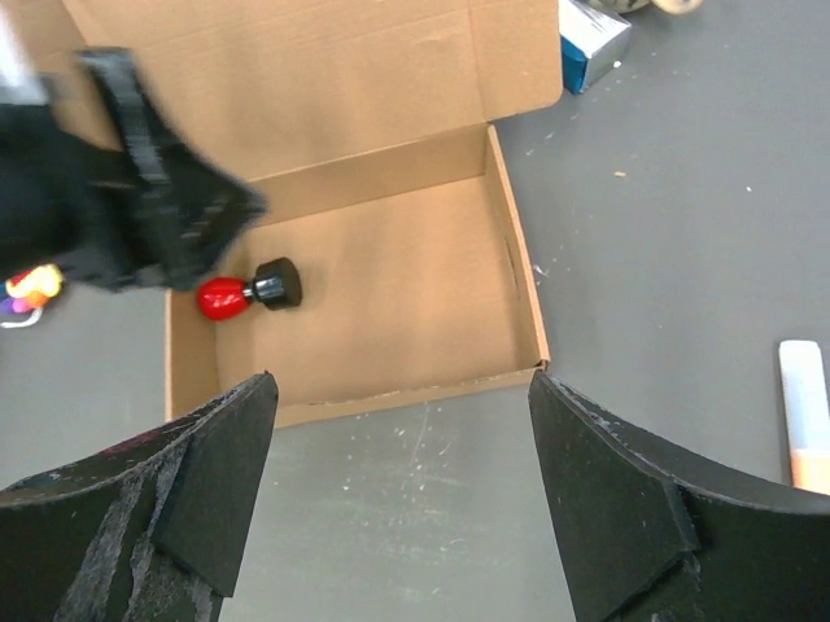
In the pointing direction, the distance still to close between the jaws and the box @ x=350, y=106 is 26.5 cm.
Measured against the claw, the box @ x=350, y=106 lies left.
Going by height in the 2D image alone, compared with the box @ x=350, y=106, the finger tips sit lower.
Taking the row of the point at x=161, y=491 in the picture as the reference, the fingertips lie above it.
